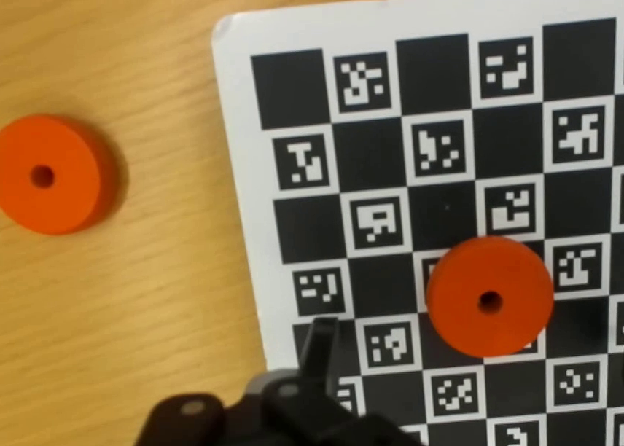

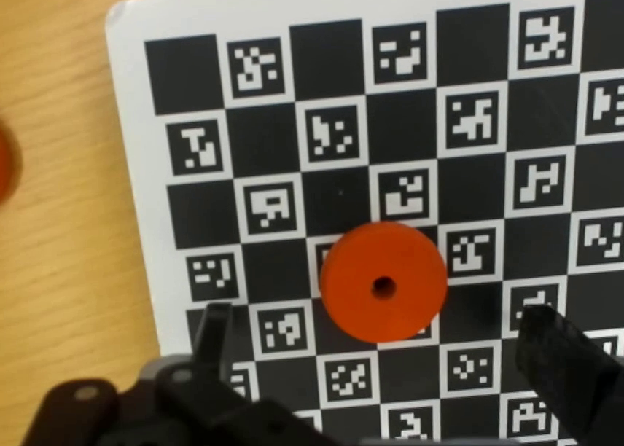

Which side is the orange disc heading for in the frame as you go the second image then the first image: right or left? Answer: right
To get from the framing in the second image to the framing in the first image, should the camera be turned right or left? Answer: left
